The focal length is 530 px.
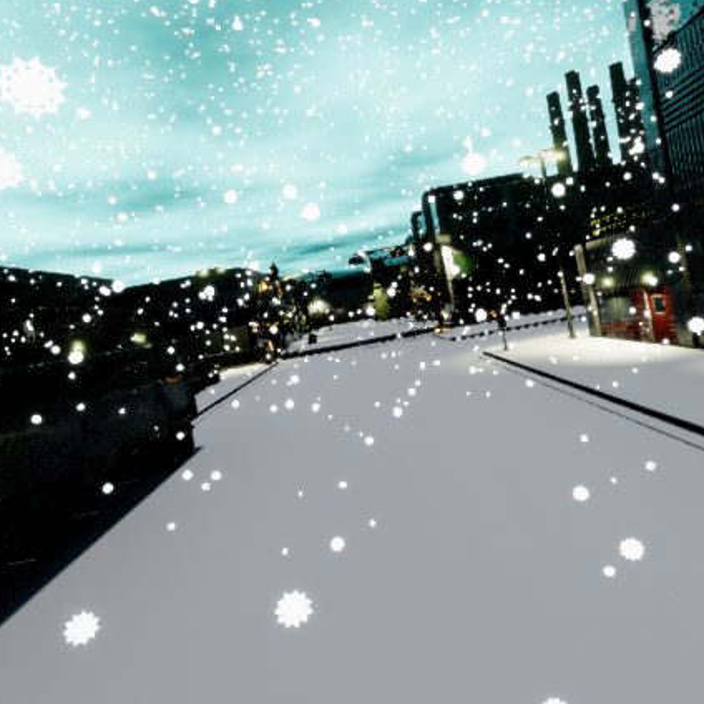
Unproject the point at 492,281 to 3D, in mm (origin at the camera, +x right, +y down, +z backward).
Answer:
(15255, -7721, -56353)

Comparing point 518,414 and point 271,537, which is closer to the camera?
point 271,537

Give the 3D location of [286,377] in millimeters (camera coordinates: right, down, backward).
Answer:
(-4607, 1745, -38559)

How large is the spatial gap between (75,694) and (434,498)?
628cm

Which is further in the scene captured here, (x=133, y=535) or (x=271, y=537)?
(x=133, y=535)

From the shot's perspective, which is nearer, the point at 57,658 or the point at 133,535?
the point at 57,658

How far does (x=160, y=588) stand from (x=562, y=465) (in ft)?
25.5

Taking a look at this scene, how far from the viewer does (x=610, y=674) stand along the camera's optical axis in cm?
518

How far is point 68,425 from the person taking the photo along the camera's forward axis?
1166 centimetres

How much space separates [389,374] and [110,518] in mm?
18557

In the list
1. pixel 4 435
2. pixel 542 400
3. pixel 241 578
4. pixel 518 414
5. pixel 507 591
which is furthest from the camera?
pixel 542 400

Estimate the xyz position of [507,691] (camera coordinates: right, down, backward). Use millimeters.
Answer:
(1511, 3254, -5257)

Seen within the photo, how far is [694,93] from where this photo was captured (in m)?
16.4

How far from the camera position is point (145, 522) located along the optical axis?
1257 centimetres

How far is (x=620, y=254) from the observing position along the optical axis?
378 cm

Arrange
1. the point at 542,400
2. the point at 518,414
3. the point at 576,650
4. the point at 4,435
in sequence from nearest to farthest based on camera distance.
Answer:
the point at 576,650 → the point at 4,435 → the point at 518,414 → the point at 542,400

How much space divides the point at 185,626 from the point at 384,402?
14.5 metres

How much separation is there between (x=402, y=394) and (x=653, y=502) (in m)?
14.5

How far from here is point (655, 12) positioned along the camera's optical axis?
57.9 feet

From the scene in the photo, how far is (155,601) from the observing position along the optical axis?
8596 millimetres

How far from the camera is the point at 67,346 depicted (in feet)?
93.4

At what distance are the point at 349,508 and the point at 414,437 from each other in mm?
4913

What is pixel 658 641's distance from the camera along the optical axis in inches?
215
